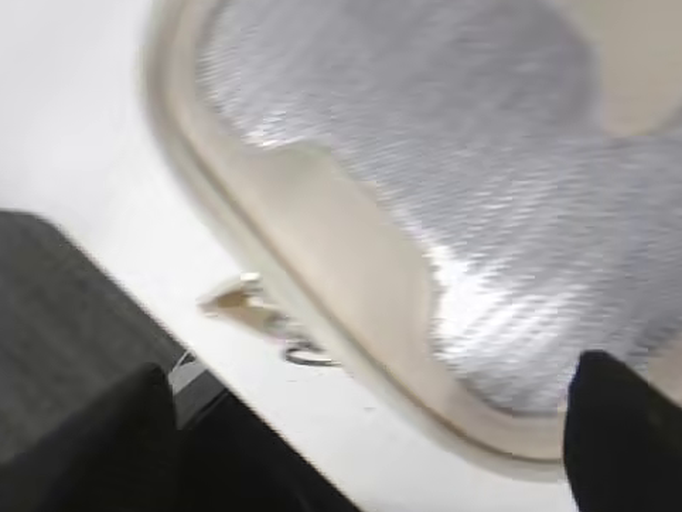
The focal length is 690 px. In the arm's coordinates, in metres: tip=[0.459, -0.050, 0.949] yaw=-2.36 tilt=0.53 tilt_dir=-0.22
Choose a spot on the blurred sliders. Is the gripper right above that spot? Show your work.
Blurred sliders: pixel (256, 316)
Going straight down, the gripper lands at: (487, 335)
Gap right in the image ≈ -0.103 m
Gap up in the image ≈ 0.006 m
Image right, in the arm's axes = (cos(yaw), sin(yaw)) = (cos(-2.36), sin(-2.36)) = (-0.710, -0.704)
Image up, in the arm's axes = (-sin(yaw), cos(yaw)) = (0.704, -0.710)
Move = gap right · image right + gap up · image up = -0.103 · (-0.710, -0.704) + 0.006 · (0.704, -0.710) = (0.077, 0.068) m
Goal = tip + move = (0.459, -0.050) + (0.077, 0.068) = (0.536, 0.018) m
Length of the move = √(0.077² + 0.068²) = 0.103 m
Lined up (within 0.02 m)? 0.103 ≥ 0.02, so no
